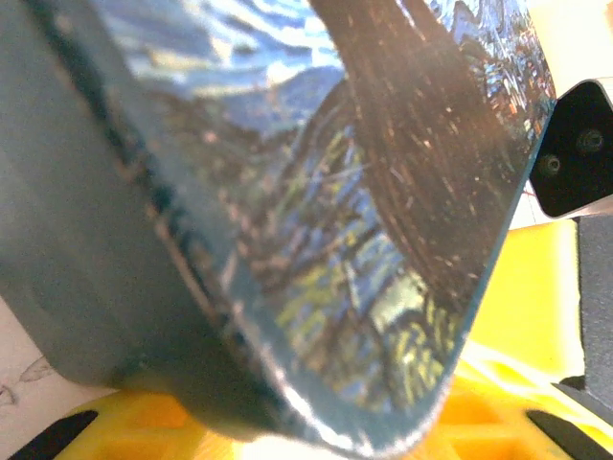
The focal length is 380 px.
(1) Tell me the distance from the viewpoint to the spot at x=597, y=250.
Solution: Roughly 8.5cm.
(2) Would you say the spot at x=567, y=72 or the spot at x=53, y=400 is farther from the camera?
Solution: The spot at x=567, y=72 is the more distant one.
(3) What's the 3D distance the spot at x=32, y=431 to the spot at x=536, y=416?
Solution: Best guess: 9.2cm.
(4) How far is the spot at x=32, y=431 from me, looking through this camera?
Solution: It's 7.3cm away.
